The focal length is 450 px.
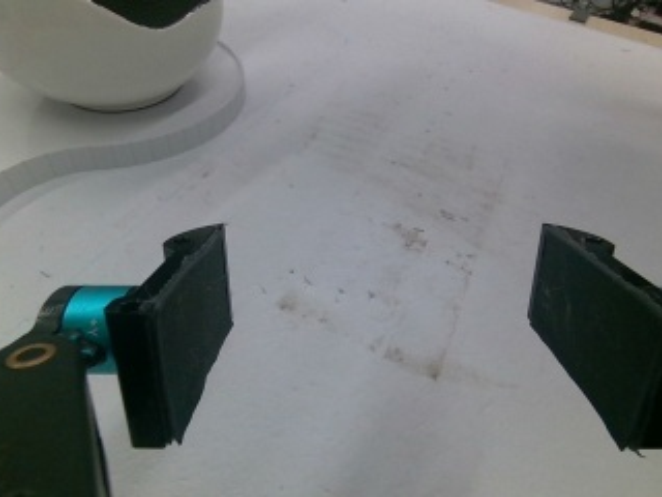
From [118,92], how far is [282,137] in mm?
95

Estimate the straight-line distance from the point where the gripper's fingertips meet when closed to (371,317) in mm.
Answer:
91

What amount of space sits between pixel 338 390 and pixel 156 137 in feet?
0.572

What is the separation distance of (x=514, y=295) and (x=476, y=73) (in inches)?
9.26

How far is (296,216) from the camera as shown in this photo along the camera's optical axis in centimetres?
24.0

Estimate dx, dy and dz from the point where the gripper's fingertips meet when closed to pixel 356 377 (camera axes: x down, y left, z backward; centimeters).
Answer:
(4.4, 0.2, -6.7)

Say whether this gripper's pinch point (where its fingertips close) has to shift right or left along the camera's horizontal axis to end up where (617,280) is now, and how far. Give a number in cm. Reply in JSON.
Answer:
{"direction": "right", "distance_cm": 3.9}

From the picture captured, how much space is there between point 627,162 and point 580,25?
25.9cm

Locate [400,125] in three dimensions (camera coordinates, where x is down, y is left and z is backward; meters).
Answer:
(-0.085, -0.048, -0.310)

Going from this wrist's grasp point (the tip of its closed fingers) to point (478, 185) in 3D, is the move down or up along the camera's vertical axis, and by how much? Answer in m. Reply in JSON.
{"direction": "up", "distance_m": 0.046}

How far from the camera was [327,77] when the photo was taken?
13.58 inches

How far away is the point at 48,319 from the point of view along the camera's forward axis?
8.0 centimetres

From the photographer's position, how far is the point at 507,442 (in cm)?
16.8

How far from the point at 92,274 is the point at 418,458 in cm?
15.9

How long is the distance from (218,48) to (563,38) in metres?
0.349

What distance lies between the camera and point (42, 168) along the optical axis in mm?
238

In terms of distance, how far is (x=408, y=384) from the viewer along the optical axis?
0.180 metres

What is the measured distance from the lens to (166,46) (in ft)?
0.759

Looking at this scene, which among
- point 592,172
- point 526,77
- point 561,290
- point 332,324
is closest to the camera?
point 561,290

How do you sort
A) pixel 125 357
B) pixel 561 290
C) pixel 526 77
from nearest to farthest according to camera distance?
pixel 125 357
pixel 561 290
pixel 526 77

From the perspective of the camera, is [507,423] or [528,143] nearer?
[507,423]

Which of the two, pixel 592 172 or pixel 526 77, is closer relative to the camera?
pixel 592 172

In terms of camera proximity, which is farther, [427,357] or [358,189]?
[358,189]

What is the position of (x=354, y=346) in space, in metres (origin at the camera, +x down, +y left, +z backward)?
(0.041, -0.010, -0.190)

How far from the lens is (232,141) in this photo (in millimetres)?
279

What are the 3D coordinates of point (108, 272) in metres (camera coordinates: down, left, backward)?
(0.011, 0.100, -0.205)

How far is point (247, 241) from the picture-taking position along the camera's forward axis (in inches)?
8.85
